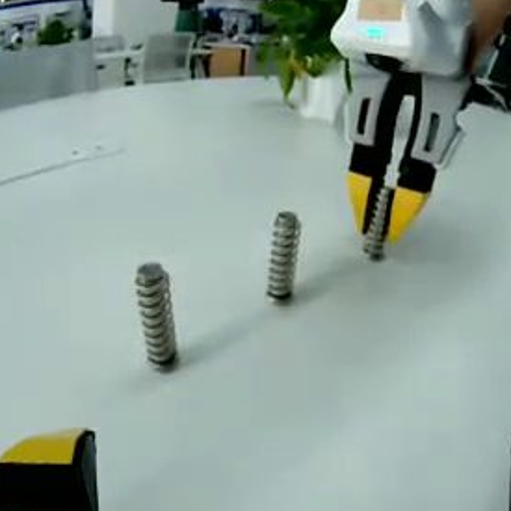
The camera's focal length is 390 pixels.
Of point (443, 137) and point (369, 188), point (443, 137) is higher.
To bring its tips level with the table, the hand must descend 42 millimeters.
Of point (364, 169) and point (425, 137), point (425, 137) is higher.
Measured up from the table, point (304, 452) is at 0 millimeters.
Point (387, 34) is 162 millimeters above the table.
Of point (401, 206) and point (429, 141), point (429, 141) is higher.
